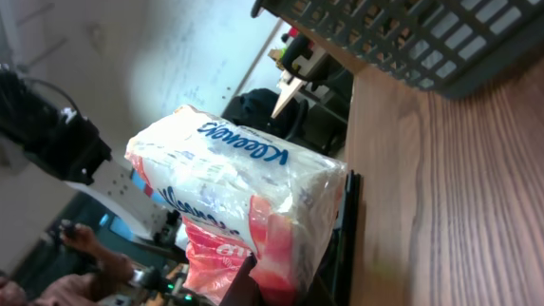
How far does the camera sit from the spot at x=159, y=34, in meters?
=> Looks like 2.809m.
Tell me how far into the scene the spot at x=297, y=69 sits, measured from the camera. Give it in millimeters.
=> About 2056mm.
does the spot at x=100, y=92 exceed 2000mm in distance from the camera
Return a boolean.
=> true
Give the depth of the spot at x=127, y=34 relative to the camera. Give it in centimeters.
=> Depth: 285.9cm.
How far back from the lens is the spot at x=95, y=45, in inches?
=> Estimated at 116.7in.
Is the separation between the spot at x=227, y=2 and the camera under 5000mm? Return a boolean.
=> true
